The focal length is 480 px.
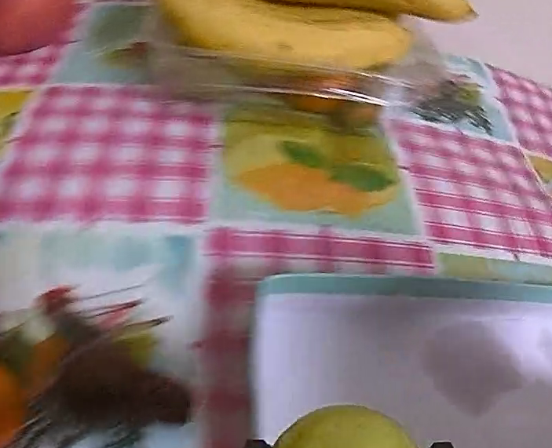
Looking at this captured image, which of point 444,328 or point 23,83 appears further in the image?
point 23,83

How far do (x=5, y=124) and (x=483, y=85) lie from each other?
386 millimetres

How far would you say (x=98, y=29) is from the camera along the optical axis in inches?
14.01

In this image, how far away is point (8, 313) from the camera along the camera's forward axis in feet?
0.665

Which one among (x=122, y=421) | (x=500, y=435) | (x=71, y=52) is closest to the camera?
(x=122, y=421)

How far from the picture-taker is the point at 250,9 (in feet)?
0.871

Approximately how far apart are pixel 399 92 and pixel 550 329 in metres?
0.169

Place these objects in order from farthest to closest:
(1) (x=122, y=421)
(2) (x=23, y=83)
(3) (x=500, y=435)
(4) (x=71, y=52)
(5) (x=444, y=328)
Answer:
(4) (x=71, y=52) → (2) (x=23, y=83) → (5) (x=444, y=328) → (3) (x=500, y=435) → (1) (x=122, y=421)

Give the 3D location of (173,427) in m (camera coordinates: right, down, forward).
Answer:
(-0.045, 0.083, 0.186)

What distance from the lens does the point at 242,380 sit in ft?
0.671

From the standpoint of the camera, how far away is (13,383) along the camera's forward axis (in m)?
0.166

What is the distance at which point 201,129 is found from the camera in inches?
11.47

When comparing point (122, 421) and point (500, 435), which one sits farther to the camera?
point (500, 435)

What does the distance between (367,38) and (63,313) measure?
23.1 cm

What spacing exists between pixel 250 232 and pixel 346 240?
2.00 inches

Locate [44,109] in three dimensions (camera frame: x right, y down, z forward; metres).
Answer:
(-0.151, -0.080, 0.284)

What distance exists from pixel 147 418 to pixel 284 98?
0.219 metres

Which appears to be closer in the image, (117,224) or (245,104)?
(117,224)

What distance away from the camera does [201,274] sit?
0.756 ft

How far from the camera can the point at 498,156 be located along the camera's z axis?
1.133ft

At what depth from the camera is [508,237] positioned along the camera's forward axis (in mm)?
281

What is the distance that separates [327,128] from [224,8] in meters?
0.108

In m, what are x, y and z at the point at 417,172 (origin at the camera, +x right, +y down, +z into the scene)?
(0.090, -0.036, 0.303)
